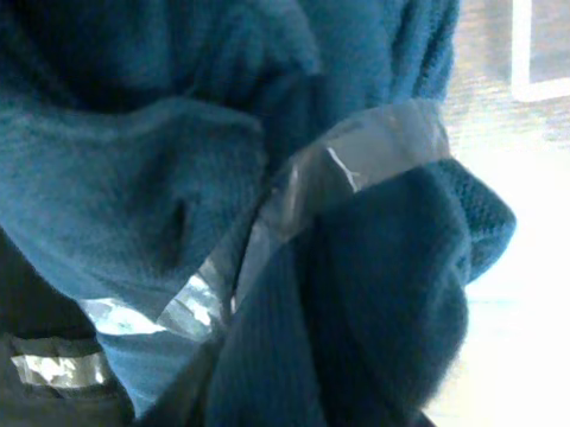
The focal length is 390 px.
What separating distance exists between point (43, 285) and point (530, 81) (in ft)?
0.574

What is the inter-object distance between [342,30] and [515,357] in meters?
0.150

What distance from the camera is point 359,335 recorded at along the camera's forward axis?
0.069m

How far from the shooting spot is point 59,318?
0.439ft

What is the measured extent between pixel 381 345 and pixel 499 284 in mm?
107

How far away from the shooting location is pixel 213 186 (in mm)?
104

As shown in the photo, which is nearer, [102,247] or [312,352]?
[312,352]

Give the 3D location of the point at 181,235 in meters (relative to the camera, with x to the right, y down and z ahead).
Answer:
(-0.028, 0.006, 0.101)

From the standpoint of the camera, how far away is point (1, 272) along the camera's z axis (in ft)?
0.435

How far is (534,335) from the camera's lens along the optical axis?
160 mm

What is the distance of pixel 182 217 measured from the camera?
0.336 feet

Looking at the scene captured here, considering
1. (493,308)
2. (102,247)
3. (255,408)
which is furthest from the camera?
(493,308)

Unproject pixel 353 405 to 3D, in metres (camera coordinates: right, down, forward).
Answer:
(0.011, 0.030, 0.061)

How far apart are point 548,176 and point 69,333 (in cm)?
17.4

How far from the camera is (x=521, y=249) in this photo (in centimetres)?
14.5

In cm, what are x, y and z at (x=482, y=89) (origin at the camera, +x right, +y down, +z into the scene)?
(6.3, -3.9, 12.4)

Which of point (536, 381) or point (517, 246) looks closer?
point (517, 246)

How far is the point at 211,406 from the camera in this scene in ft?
0.198

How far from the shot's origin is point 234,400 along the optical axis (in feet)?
0.203

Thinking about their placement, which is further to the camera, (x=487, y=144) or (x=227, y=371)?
(x=487, y=144)

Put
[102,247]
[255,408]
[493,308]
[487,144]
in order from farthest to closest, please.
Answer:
[493,308]
[487,144]
[102,247]
[255,408]
